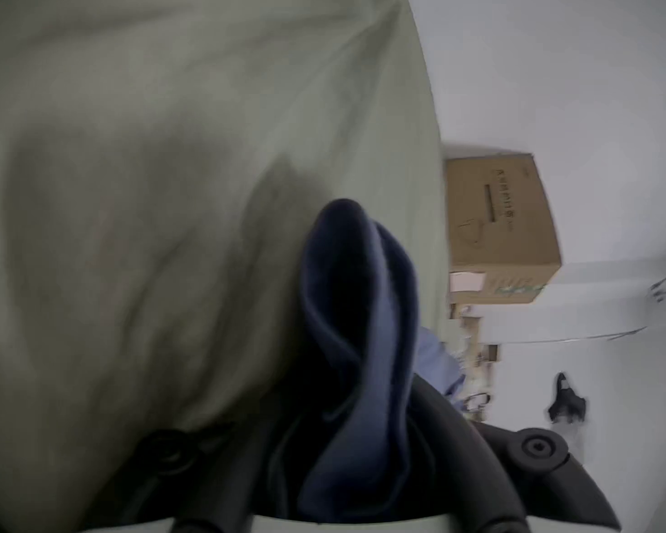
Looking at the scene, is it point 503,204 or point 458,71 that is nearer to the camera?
point 458,71

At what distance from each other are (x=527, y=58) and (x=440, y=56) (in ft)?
1.156

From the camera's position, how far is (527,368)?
2.364 metres

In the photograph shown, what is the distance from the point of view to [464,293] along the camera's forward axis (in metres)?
1.166

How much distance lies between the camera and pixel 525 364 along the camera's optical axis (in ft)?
7.854

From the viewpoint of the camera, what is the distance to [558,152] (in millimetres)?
871

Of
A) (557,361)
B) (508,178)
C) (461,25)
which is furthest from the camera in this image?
(557,361)

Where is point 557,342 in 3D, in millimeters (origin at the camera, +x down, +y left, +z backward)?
(1012, -2696, -2273)

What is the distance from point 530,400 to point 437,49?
3.440m

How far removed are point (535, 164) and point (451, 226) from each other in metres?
0.587

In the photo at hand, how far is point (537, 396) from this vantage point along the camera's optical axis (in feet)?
7.090

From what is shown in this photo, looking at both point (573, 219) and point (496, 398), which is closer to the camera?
point (573, 219)

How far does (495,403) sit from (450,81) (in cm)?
320.6

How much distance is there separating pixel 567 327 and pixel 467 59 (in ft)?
10.483

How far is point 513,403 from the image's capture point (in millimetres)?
2276

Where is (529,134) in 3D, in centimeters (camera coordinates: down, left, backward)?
(-59.9, -91.9, -85.9)

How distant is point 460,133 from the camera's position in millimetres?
999

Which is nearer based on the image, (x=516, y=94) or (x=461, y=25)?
(x=461, y=25)

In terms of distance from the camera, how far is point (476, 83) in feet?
2.416

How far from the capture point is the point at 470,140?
101.6 cm

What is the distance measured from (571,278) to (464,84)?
89.60 inches

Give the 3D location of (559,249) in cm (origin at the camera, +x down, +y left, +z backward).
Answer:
(-4.5, -89.6, -76.4)

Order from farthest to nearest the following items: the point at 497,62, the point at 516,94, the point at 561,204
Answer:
the point at 561,204
the point at 516,94
the point at 497,62
